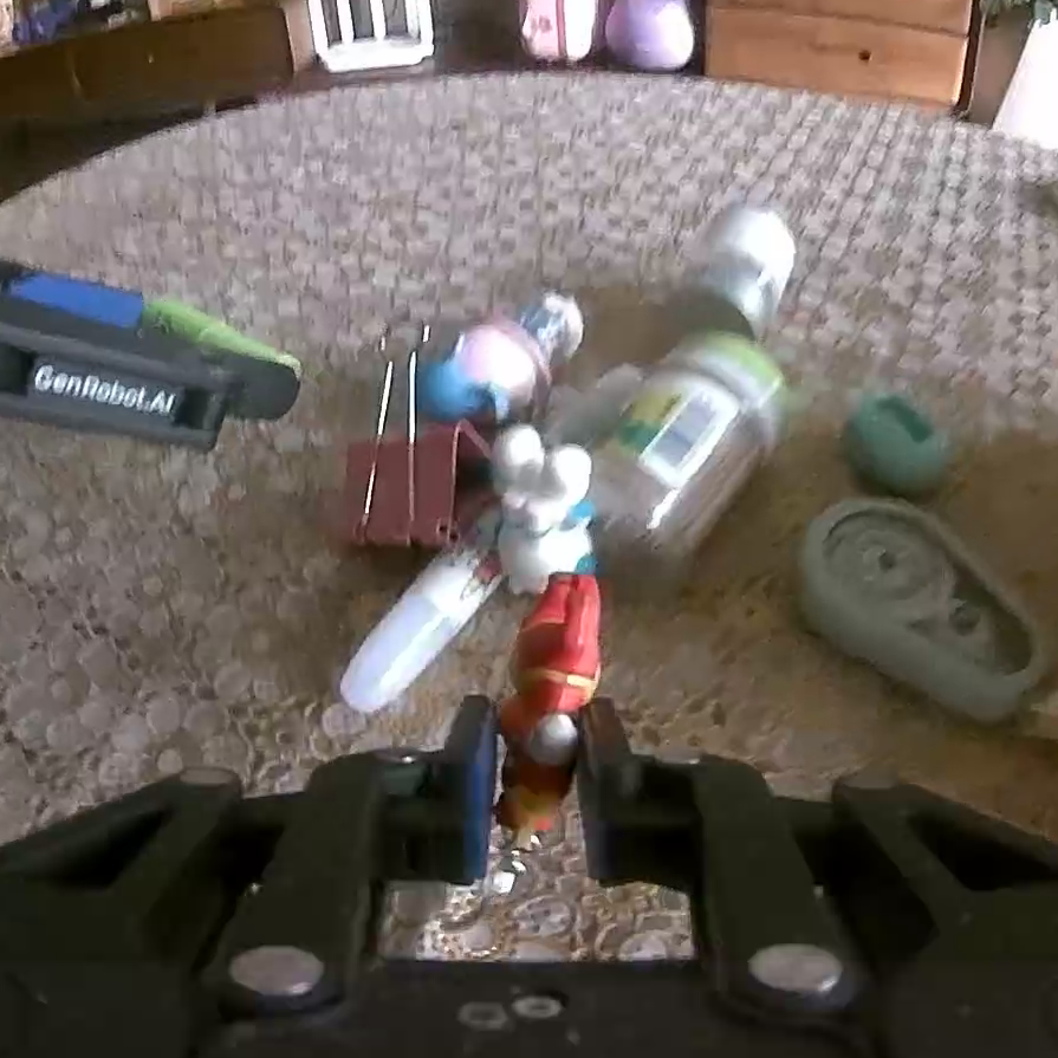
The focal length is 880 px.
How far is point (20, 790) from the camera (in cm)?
20.9
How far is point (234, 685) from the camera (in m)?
0.235
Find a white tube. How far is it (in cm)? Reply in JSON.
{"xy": [417, 628], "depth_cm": 22.9}
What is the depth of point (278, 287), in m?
0.388
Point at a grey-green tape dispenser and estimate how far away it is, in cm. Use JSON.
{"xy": [920, 610], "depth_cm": 22.4}
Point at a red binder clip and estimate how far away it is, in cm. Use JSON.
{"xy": [402, 500], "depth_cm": 24.8}
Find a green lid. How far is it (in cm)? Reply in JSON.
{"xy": [735, 361], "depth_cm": 25.6}
